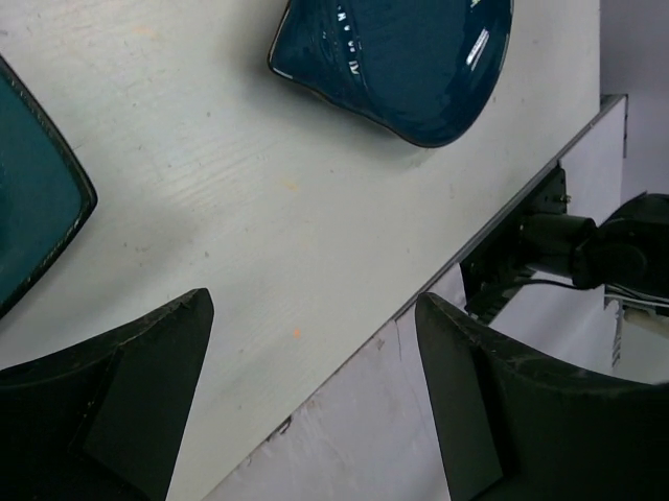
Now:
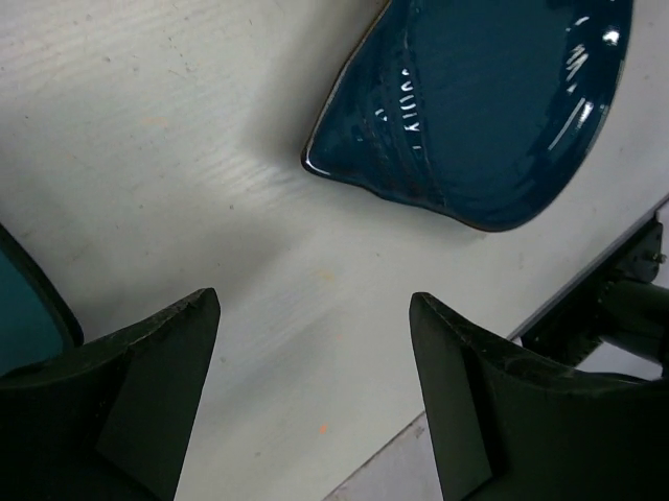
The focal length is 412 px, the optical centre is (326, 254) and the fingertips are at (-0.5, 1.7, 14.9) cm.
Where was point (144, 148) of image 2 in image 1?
[135, 54]
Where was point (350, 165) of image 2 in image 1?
[306, 72]
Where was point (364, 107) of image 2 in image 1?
[312, 22]
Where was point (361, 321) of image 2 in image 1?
[322, 232]
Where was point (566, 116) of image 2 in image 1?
[472, 40]
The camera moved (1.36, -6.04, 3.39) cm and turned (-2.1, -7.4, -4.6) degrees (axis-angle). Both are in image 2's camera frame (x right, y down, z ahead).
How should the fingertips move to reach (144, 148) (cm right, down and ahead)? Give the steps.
Match in image 1: (135, 54)
Lens distortion: small
Corrected for the turn = (135, 54) rotated by (2.1, 7.4, 4.6) degrees = (210, 33)
Disparity in y = 33 - 148 = -115 px
Pixels from centre = 33 - 254 = -221 px
Depth = (focal length × move down - pixels from centre × move ahead) / disparity = (412 × (-6.04) - (-221) × 3.39) / (-115) = (-2488.48 - (-749.19)) / (-115) = -1739.29 / (-115) = 15.1 cm
Right of the camera = (x - centre x) × depth / focal length = (144 - 326) × 15.1 / 412 = -6.7 cm
Down from the camera = (y - centre y) × depth / focal length = (148 - 254) × 15.1 / 412 = -3.9 cm
From the fingertips = (right, down, depth) - fingertips = (-6.7, -3.9, 15.1) - (-0.5, 1.7, 14.9) = (-6.2, -5.6, 0.2) cm
Is that point where the fingertips would close? no
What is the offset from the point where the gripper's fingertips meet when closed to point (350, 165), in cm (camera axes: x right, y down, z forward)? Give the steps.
Match in image 1: (306, 72)
Lens distortion: small
Corrected for the turn = (306, 72) rotated by (2.1, 7.4, 4.6) degrees = (375, 54)
Disparity in y = 54 - 165 = -111 px
Pixels from centre = 54 - 254 = -200 px
Depth = (focal length × move down - pixels from centre × move ahead) / disparity = (412 × (-6.04) - (-200) × 3.39) / (-111) = (-2488.48 - (-678)) / (-111) = -1810.48 / (-111) = 16.3 cm
Right of the camera = (x - centre x) × depth / focal length = (350 - 326) × 16.3 / 412 = 0.9 cm
Down from the camera = (y - centre y) × depth / focal length = (165 - 254) × 16.3 / 412 = -3.5 cm
From the fingertips = (right, down, depth) - fingertips = (0.9, -3.5, 16.3) - (-0.5, 1.7, 14.9) = (1.4, -5.2, 1.4) cm
Is that point where the fingertips would close? no
